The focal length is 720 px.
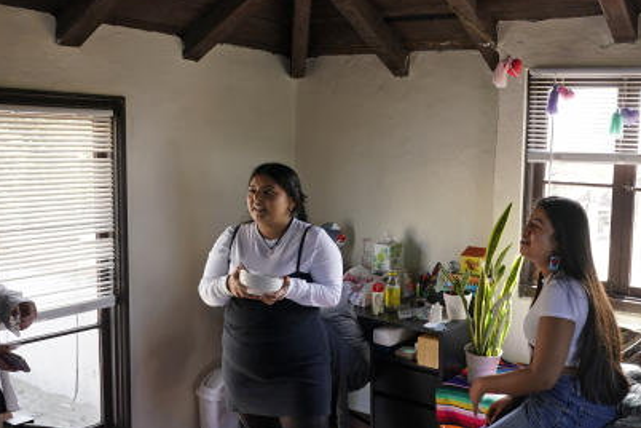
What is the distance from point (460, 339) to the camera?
138 inches

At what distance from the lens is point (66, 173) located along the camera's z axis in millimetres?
3747

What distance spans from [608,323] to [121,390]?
2.62 m

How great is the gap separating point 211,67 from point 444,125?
133cm

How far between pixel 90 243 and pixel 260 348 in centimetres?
121

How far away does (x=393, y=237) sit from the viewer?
427 centimetres

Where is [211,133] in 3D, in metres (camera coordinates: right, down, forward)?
(-0.57, -0.45, 4.26)

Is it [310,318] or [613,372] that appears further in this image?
[310,318]

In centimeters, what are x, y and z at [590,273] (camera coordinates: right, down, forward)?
(94, 21, 236)

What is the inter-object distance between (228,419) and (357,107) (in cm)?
194

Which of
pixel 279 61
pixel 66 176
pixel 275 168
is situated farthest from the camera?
pixel 279 61

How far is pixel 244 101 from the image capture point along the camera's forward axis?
4.40 metres

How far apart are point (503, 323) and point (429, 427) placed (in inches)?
25.9

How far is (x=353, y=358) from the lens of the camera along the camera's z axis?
366cm

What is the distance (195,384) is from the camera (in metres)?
4.32

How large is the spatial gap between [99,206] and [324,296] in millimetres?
1401

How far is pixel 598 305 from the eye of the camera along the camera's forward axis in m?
2.34

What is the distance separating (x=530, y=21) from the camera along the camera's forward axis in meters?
3.47

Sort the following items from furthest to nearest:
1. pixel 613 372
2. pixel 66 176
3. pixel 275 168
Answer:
pixel 66 176
pixel 275 168
pixel 613 372

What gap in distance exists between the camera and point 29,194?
3.62 metres

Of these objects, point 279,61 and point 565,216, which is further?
point 279,61

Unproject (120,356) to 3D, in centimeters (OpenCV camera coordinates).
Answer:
(-98, 73, 398)

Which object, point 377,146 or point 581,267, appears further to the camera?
point 377,146
